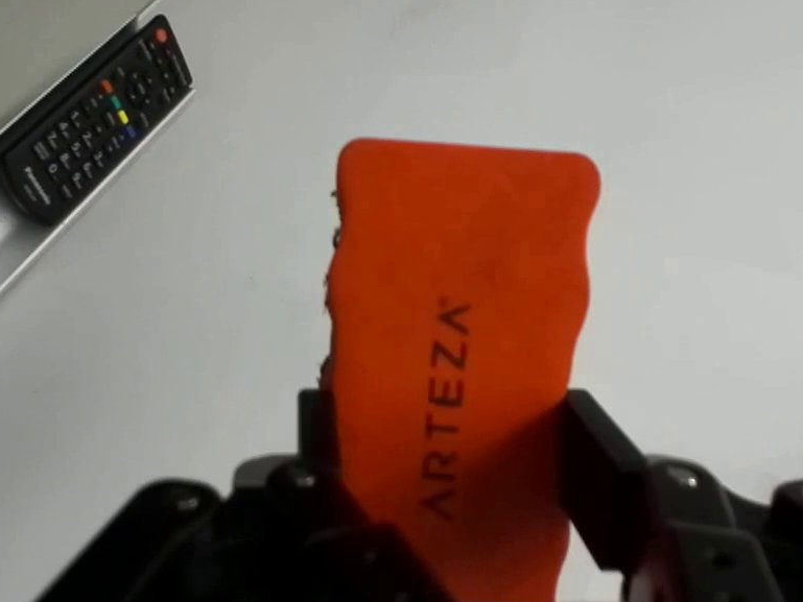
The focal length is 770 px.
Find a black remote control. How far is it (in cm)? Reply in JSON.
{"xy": [83, 134], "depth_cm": 47.0}
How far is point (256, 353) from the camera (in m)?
0.428
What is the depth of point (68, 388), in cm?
42.2
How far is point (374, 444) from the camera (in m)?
0.159
